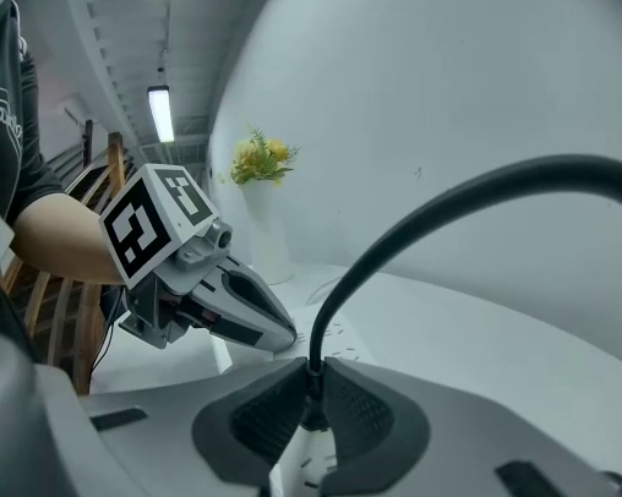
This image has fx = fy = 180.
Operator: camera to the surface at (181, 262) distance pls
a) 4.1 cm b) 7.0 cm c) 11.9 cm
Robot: c) 11.9 cm
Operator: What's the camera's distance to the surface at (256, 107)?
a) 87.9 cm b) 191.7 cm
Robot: a) 87.9 cm
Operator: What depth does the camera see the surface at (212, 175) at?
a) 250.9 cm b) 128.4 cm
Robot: a) 250.9 cm
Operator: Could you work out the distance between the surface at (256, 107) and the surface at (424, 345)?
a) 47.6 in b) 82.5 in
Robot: a) 47.6 in
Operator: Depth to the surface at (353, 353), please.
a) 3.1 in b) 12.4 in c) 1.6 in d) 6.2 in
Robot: d) 6.2 in
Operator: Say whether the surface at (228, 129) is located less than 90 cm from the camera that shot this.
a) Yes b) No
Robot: b) No
